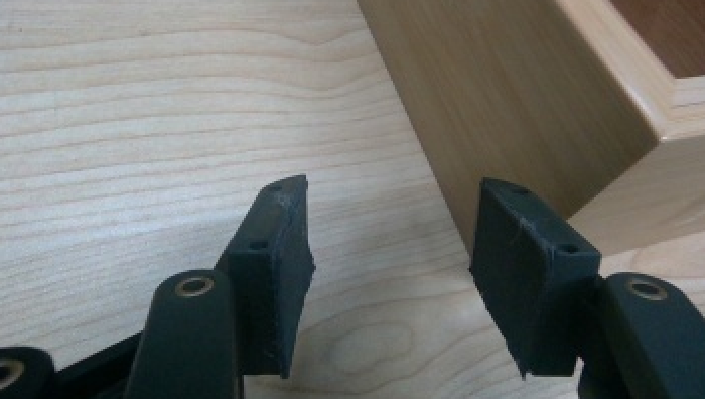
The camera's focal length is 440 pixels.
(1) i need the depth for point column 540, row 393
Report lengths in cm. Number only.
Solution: 12.0
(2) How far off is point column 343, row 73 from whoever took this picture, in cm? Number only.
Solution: 17.1
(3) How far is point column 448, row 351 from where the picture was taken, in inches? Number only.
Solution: 4.8
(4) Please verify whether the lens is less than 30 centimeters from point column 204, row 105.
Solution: Yes
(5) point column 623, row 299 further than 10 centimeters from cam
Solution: No
